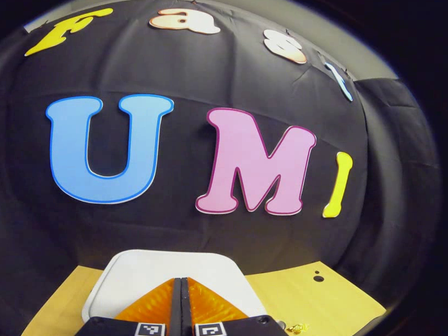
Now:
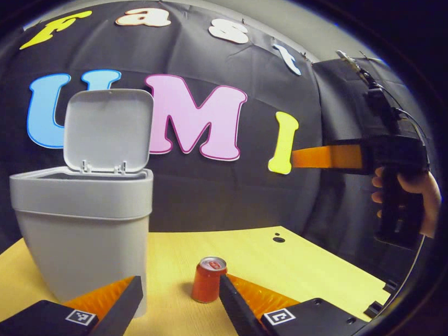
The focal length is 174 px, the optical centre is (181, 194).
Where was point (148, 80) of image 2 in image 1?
[211, 115]
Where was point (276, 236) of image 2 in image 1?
[316, 274]
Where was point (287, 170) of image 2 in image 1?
[336, 213]
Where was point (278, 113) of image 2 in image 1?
[338, 154]
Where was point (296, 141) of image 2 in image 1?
[349, 181]
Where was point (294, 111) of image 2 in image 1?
[349, 147]
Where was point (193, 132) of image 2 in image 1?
[261, 187]
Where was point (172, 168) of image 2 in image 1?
[233, 225]
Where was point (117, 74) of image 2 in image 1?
[169, 103]
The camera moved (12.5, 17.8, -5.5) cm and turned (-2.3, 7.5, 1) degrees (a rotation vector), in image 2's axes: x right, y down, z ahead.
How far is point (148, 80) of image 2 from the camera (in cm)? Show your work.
Same point in image 1: (211, 115)
Lens distortion: too large to triangulate
Depth by eye ~ 43.9 cm
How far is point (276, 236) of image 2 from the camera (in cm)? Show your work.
Same point in image 1: (316, 274)
Lens distortion: too large to triangulate
Depth by eye ~ 69.2 cm
